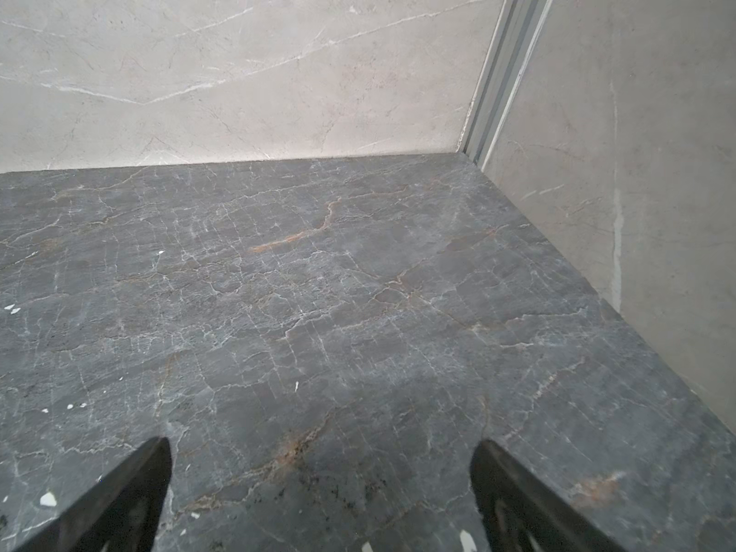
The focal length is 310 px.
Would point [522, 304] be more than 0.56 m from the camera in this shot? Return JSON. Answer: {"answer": false}
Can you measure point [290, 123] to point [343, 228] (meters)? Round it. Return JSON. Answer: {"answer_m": 0.19}
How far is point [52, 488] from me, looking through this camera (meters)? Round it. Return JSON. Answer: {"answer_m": 0.14}
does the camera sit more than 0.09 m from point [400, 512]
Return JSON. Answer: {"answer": true}
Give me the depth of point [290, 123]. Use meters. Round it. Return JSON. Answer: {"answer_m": 0.40}
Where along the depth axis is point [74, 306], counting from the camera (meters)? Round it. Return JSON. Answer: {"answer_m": 0.21}
